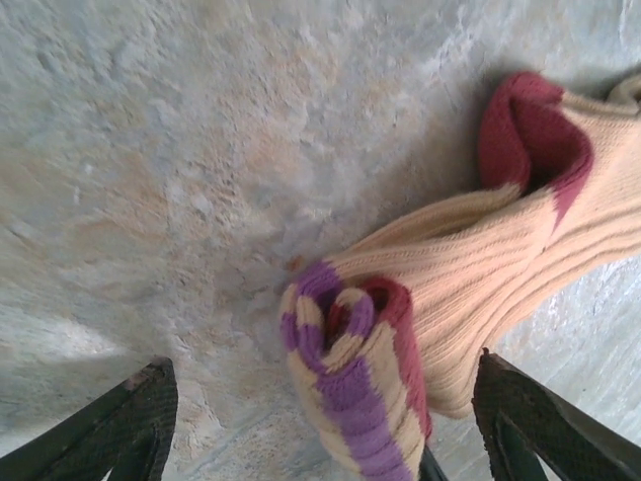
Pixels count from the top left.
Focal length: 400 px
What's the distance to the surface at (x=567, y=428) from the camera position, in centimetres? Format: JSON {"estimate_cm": 6.1}
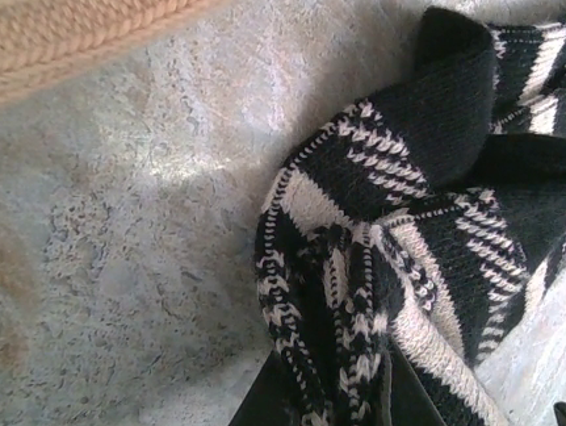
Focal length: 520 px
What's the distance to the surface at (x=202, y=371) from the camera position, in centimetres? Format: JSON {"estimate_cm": 10.1}
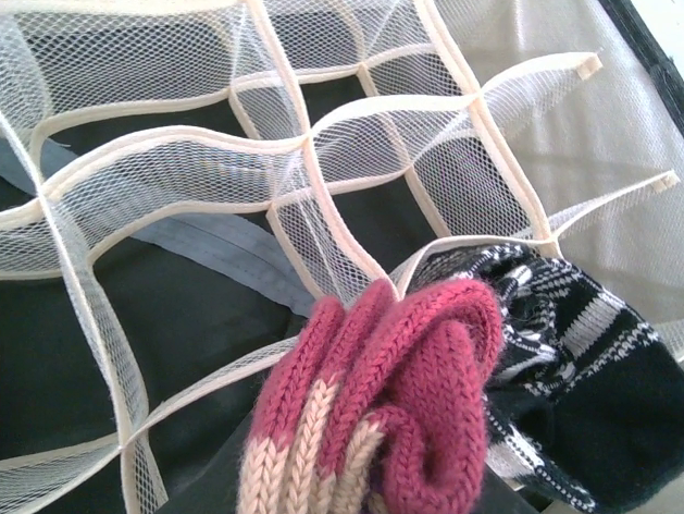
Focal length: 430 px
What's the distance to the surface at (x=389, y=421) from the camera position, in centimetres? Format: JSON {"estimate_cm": 6.3}
